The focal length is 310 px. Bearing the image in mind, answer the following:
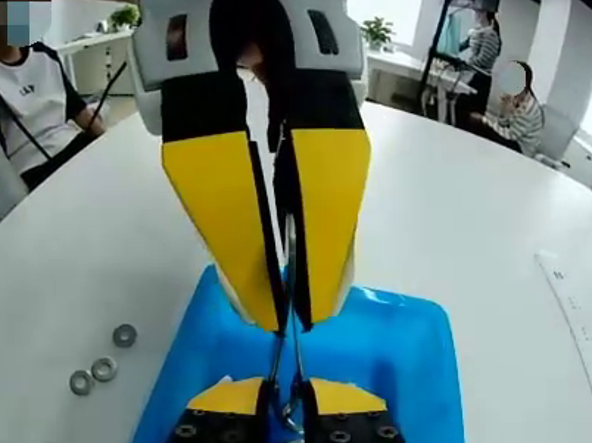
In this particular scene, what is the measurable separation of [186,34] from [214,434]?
4.54 inches

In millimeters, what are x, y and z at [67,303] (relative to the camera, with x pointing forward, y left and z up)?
(161, 152, -52)

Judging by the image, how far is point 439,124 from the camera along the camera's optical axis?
64.5 centimetres

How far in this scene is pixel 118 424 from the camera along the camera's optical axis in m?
0.11

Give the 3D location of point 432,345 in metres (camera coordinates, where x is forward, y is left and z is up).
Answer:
(0.137, -0.069, -0.061)

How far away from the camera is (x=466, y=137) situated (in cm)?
61.3

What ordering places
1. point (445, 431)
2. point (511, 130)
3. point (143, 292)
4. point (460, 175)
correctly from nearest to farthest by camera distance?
1. point (445, 431)
2. point (143, 292)
3. point (460, 175)
4. point (511, 130)

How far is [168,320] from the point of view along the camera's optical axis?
171 millimetres

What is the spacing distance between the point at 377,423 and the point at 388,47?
329.5 cm

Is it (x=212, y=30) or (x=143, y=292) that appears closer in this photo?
(x=212, y=30)

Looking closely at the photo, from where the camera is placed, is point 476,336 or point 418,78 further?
point 418,78

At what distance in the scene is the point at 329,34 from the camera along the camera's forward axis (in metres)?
0.09

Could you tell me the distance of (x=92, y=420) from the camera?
0.362 feet

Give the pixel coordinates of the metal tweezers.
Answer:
(290, 271)

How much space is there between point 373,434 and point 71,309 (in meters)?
0.19

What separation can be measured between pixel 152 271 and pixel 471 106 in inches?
93.19

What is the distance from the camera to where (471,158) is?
50.5cm

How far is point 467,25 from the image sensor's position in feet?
4.30
